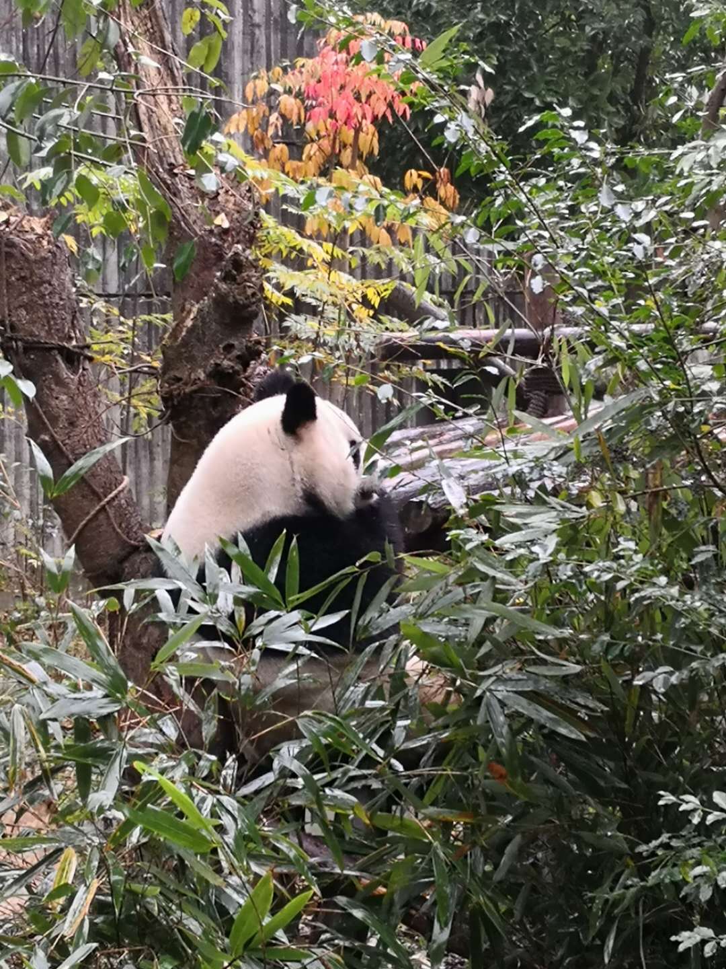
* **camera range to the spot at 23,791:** 9.9ft
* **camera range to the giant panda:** 13.6ft
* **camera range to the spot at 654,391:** 10.1ft
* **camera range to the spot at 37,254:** 13.8ft
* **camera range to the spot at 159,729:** 9.9ft
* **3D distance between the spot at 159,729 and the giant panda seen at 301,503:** 4.0ft
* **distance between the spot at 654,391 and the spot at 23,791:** 4.7ft
